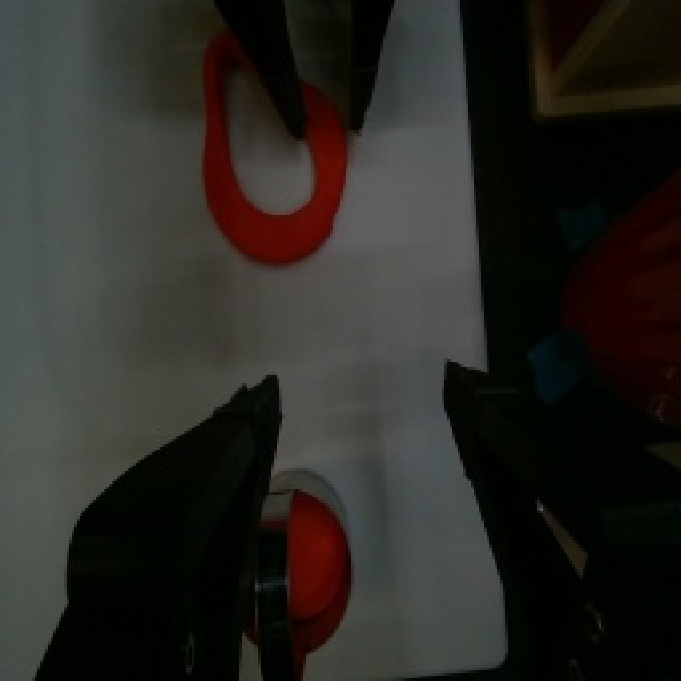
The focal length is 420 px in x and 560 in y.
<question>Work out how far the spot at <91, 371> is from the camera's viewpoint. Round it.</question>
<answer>It's about 21 cm away.</answer>
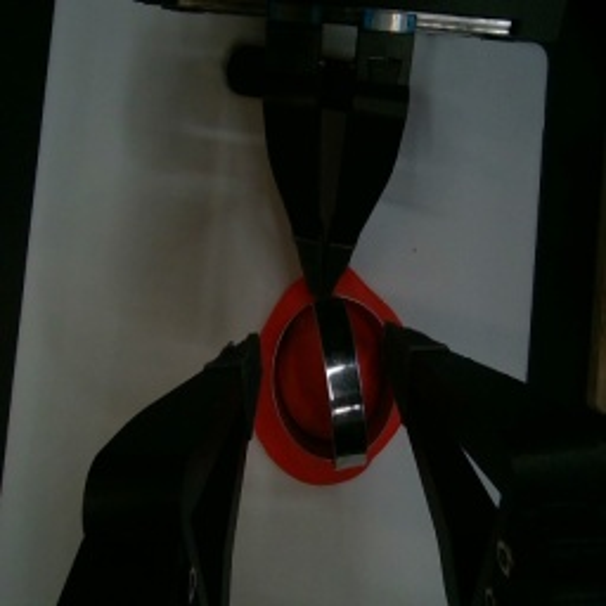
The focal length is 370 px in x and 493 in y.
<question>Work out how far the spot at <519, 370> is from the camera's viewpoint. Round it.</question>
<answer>It's about 20 cm away.</answer>
